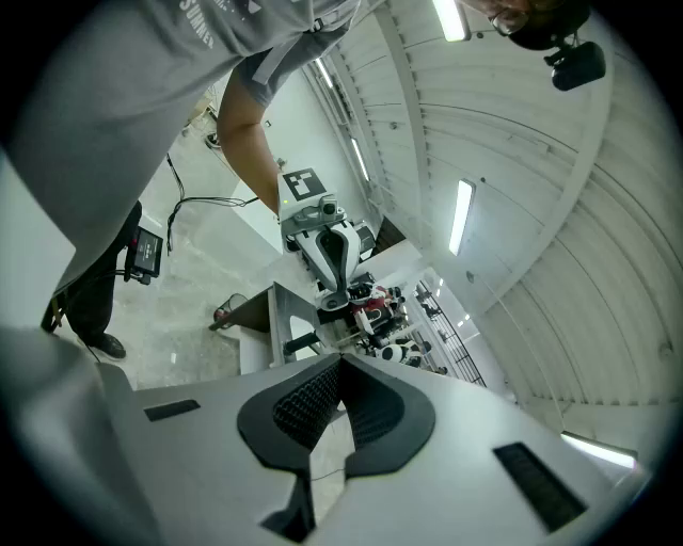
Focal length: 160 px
What's the z-distance of the surface at <269, 196> from the camera (m)?
=> I'd estimate 0.30 m.
I want to know how far the surface at <469, 339> is from the camera. Give it in m.
=> About 6.26 m.
From where this photo was taken, how far away is the surface at <356, 204> (m)?
=> 5.24 m, roughly.
